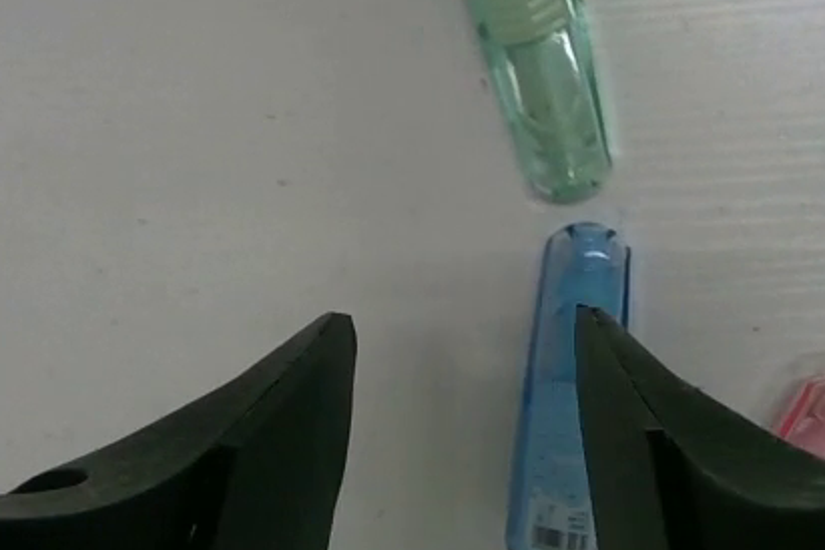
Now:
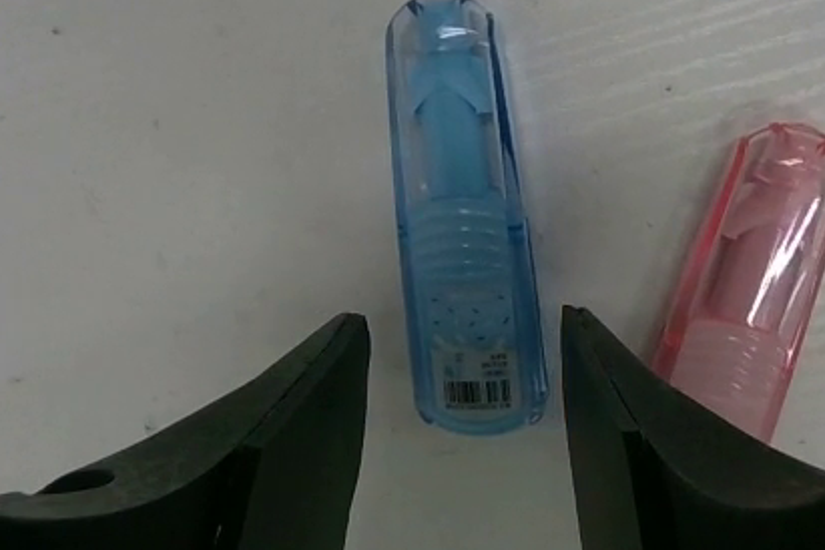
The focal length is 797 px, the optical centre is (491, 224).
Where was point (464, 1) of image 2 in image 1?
[610, 235]
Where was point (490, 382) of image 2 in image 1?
[572, 533]
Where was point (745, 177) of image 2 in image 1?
[806, 413]
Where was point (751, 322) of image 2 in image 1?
hidden
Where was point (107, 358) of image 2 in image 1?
hidden
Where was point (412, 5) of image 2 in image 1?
[569, 229]
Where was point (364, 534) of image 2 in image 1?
out of view
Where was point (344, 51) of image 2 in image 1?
[506, 248]
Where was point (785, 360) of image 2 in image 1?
out of view
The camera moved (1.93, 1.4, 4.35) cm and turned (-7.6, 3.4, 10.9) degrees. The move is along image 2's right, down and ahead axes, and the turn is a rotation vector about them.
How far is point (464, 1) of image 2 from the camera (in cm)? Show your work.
Match in image 1: (610, 235)
Lens distortion: small
Corrected for the turn = (610, 235) rotated by (7.6, -3.4, -10.9) degrees = (553, 111)
Disparity in y = 111 - 1 = 110 px
Pixels from centre = 111 - 224 = -113 px
Depth = (focal length * move down - pixels from centre * move ahead) / disparity = (797 * 1.4 - (-113) * 4.35) / 110 = (1115.8 - (-491.55)) / 110 = 1607.35 / 110 = 14.6 cm
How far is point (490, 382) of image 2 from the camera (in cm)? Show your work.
Match in image 1: (572, 533)
Lens distortion: small
Corrected for the turn = (572, 533) rotated by (7.6, -3.4, -10.9) degrees = (567, 401)
Disparity in x = 567 - 490 = 77 px
Pixels from centre = 567 - 491 = 76 px
Depth = (focal length * move right - pixels from centre * move ahead) / disparity = (797 * 1.93 - 76 * 4.35) / 77 = (1538.21 - 330.6) / 77 = 1207.61 / 77 = 15.7 cm
